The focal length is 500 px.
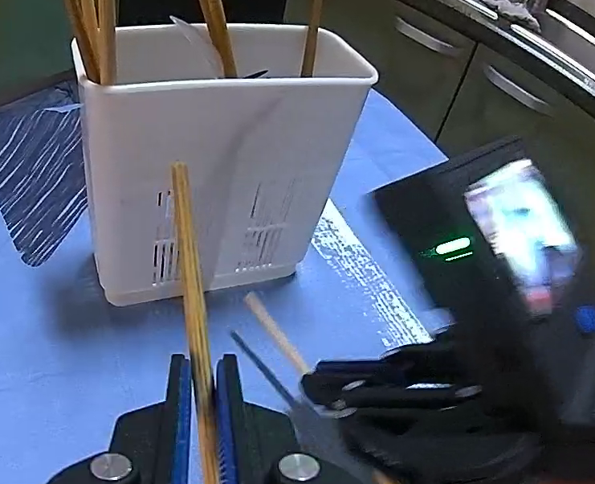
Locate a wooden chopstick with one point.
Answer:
[197,303]

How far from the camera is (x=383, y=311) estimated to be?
0.35m

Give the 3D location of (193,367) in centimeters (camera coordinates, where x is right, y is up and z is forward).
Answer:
(-2.7, -3.3, 12.6)

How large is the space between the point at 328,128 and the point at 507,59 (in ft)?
2.05

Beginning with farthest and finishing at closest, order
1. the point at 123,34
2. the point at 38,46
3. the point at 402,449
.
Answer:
the point at 38,46 → the point at 123,34 → the point at 402,449

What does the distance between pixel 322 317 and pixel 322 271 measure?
0.136 feet

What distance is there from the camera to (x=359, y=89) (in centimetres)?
23.5

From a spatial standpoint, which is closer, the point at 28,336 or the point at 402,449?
the point at 402,449

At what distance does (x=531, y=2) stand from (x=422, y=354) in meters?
1.08

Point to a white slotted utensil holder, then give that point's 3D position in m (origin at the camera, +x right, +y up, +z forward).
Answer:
[224, 174], at (-0.036, 0.033, 0.242)

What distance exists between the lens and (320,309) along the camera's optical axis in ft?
1.10

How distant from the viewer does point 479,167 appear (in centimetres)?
15.0

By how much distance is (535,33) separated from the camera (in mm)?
749

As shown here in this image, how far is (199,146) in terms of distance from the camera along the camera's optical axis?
0.22m

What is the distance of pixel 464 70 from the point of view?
0.78 meters

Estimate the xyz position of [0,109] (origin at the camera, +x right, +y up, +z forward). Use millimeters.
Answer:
(-1040, 487, 1490)

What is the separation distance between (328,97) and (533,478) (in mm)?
183

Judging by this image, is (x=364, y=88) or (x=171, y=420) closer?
(x=171, y=420)

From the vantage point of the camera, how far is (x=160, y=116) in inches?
7.80
